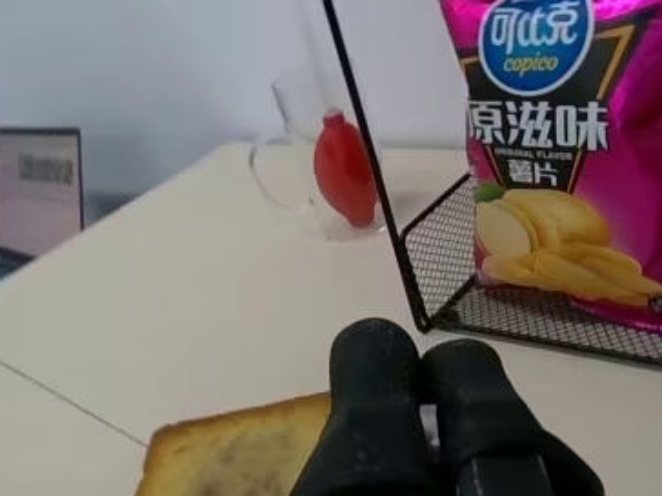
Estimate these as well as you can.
1. In this picture, how far from the camera is the spot at [122, 395]?
455 mm
2. I'd like the distance from the camera to the spot at [17, 297].
658 mm
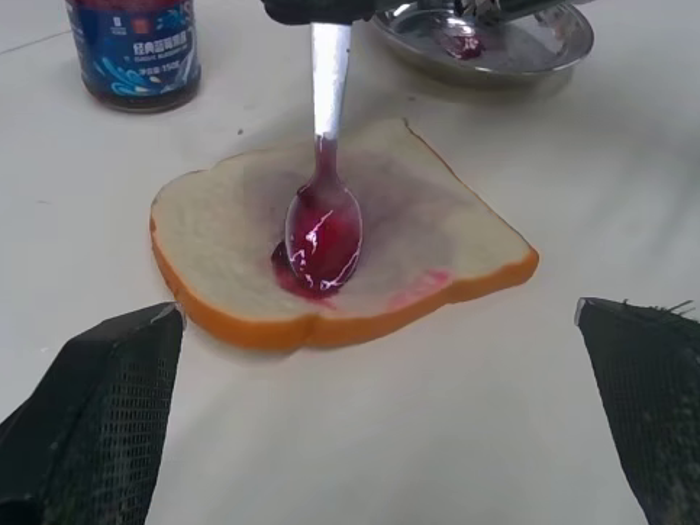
3. In this picture, how far from the camera is the spot at [544, 157]?
297 mm
4. I'd like the distance from the camera to the spot at [655, 171].
299 mm
